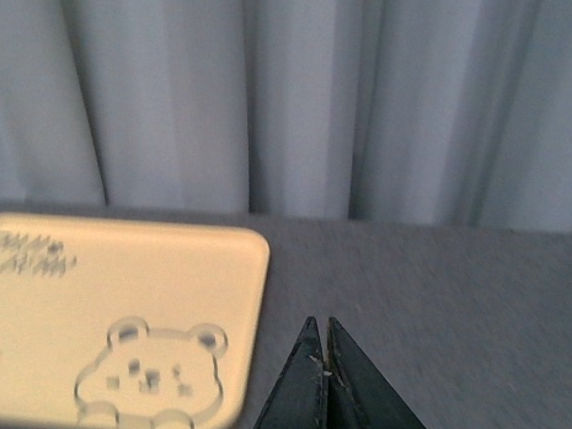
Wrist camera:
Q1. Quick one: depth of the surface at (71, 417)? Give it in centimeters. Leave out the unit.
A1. 32.3

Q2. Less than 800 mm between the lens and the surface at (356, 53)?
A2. yes

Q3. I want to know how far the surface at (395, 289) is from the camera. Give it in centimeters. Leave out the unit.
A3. 45.1

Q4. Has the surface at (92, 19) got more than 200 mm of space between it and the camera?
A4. yes

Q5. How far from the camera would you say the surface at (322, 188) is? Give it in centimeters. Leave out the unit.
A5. 51.5

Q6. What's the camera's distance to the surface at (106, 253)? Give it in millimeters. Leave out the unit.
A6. 488

